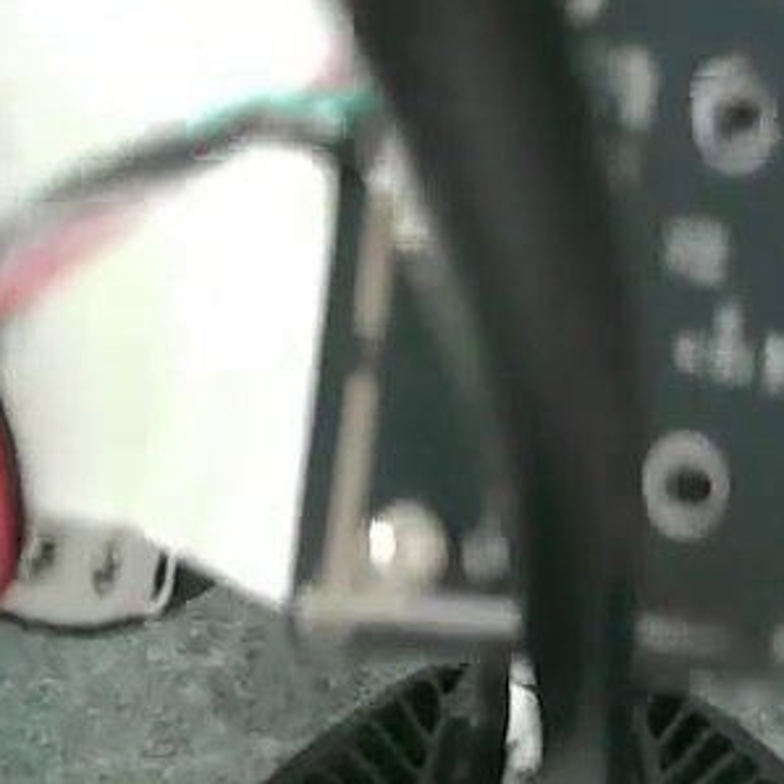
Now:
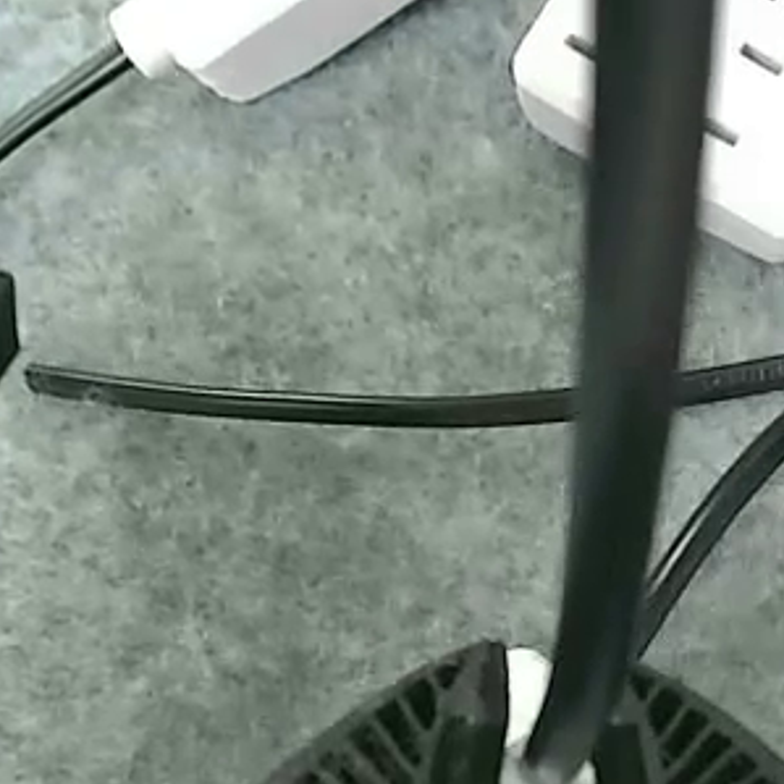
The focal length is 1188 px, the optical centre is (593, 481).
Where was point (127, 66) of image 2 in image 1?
out of view
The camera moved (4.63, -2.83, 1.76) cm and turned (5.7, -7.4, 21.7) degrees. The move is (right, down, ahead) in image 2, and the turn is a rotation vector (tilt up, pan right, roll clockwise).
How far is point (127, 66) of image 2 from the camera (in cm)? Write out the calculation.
Same point in image 1: out of view, so can't triangulate
Depth by eye ≈ 19.7 cm
